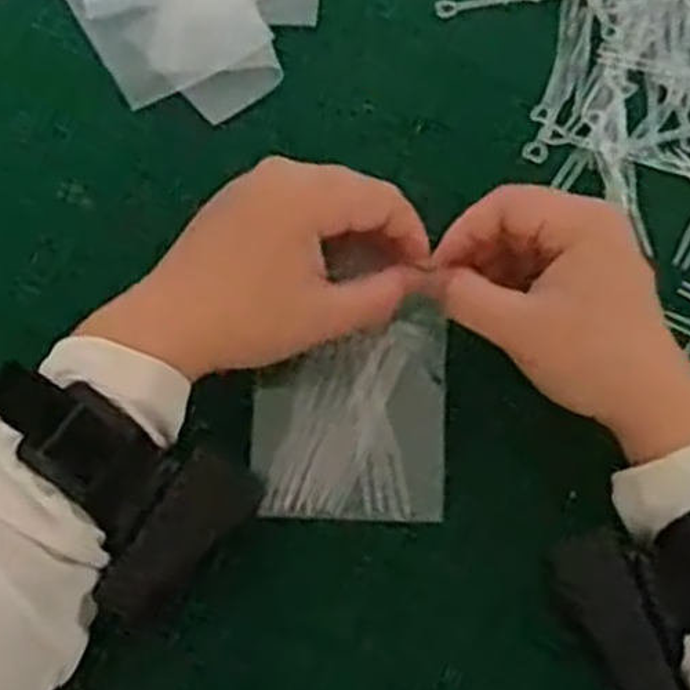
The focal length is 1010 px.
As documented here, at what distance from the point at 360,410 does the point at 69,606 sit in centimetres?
14.0

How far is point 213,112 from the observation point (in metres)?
0.512

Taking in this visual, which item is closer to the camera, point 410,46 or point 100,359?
point 100,359

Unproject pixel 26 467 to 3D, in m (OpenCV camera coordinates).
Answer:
(-0.111, 0.043, 0.354)

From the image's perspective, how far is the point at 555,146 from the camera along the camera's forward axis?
0.508 metres

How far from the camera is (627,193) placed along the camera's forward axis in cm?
49.2

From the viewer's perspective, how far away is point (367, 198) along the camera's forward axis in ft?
1.294

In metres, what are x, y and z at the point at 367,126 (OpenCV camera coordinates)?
(0.012, -0.110, 0.514)

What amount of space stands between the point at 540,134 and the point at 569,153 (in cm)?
1.8

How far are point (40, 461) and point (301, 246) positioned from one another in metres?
0.122

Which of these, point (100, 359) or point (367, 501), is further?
point (367, 501)

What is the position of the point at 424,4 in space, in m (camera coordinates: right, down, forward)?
(0.043, -0.184, 0.553)

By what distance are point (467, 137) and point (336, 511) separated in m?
0.209

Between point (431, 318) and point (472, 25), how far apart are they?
20.2cm

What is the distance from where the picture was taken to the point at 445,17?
55.0 cm

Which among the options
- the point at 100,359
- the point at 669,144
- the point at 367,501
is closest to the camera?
the point at 100,359

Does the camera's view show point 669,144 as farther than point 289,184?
Yes

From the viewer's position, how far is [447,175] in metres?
0.503

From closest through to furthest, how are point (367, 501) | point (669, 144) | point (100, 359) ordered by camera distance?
point (100, 359), point (367, 501), point (669, 144)

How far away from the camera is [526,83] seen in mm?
526

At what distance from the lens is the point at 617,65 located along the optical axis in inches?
20.86

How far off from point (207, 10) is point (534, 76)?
0.175 meters

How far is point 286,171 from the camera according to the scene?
38.9 centimetres
